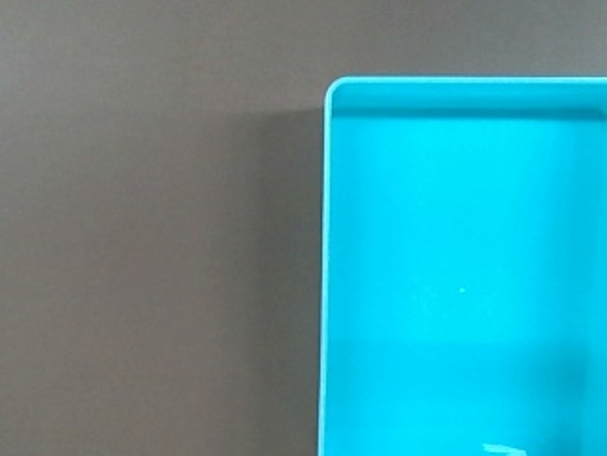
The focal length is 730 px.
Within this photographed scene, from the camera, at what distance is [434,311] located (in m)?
0.61

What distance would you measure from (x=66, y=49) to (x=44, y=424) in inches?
12.20

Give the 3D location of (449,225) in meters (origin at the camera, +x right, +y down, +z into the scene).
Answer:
(0.117, -0.001, 0.602)

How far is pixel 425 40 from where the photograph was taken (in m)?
0.59

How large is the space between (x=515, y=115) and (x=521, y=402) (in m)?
0.23

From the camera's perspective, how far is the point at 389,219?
599 millimetres

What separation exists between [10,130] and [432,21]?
345 mm

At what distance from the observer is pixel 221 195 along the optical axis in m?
0.59

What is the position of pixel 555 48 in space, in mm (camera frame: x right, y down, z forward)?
(196, -140, 597)

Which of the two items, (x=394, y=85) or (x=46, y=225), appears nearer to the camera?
(x=394, y=85)

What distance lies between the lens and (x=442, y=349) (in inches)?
23.96

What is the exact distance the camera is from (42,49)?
0.57m

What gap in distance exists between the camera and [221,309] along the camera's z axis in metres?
0.60

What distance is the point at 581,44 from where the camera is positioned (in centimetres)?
59.8

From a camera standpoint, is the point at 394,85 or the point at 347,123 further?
the point at 347,123

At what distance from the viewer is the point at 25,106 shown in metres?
0.57

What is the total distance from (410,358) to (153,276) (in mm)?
223

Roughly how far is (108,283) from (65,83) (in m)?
0.16

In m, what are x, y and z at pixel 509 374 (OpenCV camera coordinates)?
(0.171, 0.122, 0.614)

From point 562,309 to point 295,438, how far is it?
24.5 cm
